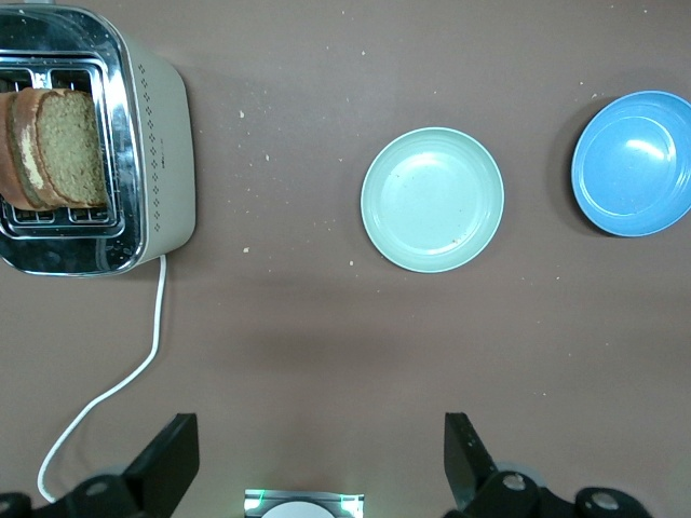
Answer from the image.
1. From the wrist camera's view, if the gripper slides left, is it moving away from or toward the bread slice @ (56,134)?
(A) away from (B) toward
B
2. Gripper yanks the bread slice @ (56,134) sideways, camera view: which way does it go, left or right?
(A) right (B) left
A
